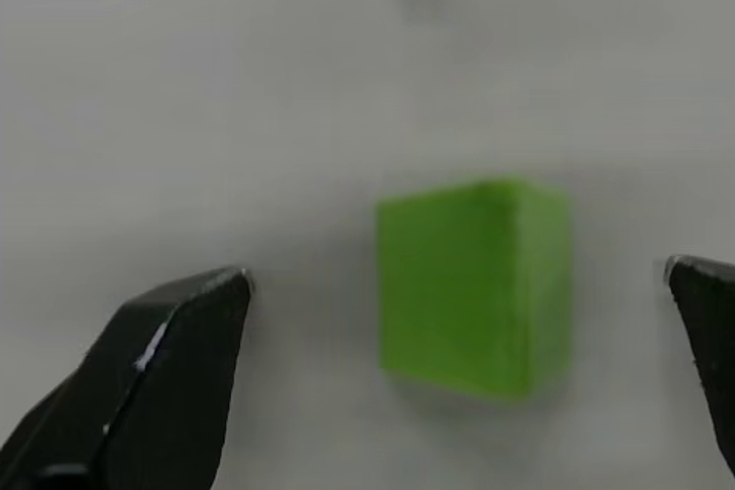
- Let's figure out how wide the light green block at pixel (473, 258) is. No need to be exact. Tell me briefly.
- Around 30 mm, I'd say.
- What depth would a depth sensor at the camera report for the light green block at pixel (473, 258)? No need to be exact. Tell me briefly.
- The light green block at pixel (473, 258) sits about 85 mm away.
